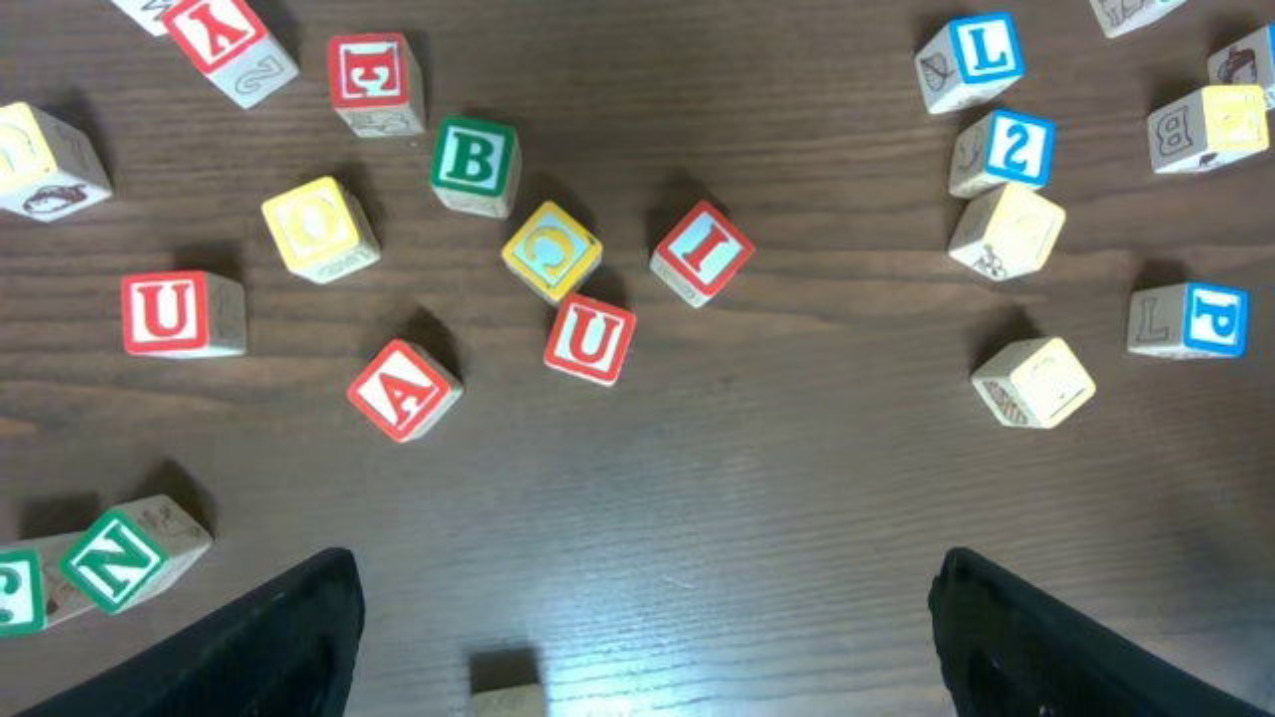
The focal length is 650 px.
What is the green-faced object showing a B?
A wooden letter block

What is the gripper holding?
The gripper isn't holding anything.

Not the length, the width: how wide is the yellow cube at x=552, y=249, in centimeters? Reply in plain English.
It measures about 3.3 centimeters.

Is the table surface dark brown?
Yes, the surface is dark brown wood.

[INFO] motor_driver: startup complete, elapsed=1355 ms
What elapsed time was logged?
The logged elapsed time was 1355 ms.

